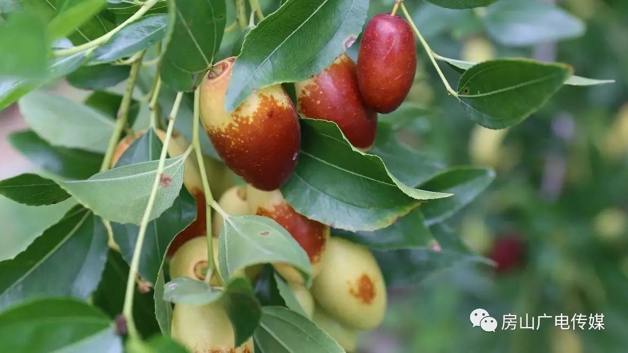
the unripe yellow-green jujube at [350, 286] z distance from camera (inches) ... 11
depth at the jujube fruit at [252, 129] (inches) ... 10
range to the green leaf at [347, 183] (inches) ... 10
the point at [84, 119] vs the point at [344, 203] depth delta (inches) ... 3
